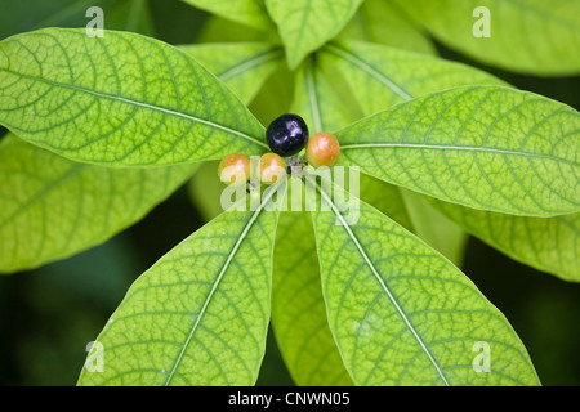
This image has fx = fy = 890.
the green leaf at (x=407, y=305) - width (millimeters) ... 32
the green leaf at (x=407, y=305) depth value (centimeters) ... 18.6
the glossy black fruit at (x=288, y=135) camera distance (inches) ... 7.3
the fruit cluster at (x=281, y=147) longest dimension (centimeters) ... 2.5
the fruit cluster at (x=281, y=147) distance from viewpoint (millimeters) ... 187
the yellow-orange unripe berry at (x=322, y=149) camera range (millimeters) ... 186
